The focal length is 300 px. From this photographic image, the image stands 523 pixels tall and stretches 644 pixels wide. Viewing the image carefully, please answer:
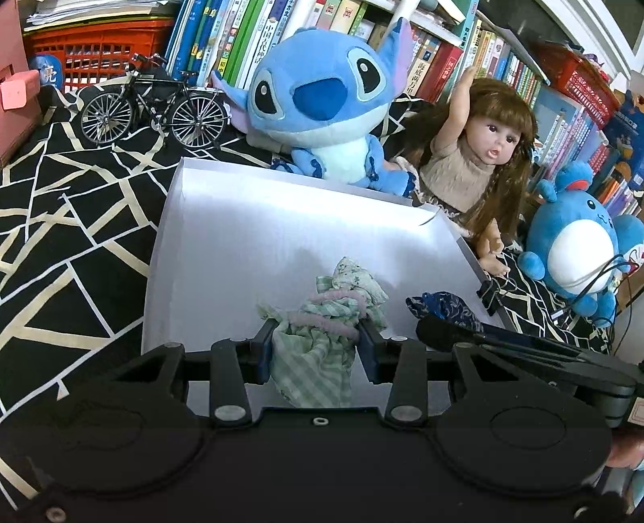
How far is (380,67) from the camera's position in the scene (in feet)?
0.818

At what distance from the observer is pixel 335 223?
293 millimetres

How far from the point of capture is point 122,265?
179mm

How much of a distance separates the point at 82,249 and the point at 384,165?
316mm

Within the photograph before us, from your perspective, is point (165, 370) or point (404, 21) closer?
point (165, 370)

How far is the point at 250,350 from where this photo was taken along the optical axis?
0.101m

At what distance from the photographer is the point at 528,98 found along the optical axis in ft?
1.331

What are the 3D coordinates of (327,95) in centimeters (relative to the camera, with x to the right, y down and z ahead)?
(0.6, -13.8, 23.8)

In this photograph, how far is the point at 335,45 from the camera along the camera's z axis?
8.86 inches

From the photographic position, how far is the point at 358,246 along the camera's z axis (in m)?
0.284

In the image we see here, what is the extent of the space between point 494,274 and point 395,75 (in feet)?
0.954

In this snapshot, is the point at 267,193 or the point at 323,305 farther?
the point at 267,193

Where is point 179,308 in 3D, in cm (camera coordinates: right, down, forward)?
(-9.0, 3.5, 17.5)

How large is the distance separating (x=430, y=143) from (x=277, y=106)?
8.48 inches

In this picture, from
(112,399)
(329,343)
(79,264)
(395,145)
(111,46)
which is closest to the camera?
(112,399)

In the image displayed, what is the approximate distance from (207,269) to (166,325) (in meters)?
0.056

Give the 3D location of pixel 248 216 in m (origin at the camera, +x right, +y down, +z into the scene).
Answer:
(-0.062, -0.032, 0.255)

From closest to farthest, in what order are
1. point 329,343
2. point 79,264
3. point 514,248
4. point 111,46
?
point 329,343
point 79,264
point 111,46
point 514,248

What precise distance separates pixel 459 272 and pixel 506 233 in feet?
0.422

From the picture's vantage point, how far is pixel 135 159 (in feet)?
0.856

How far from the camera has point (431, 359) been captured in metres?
0.087

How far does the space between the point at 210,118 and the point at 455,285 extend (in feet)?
1.087

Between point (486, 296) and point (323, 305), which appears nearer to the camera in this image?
point (323, 305)
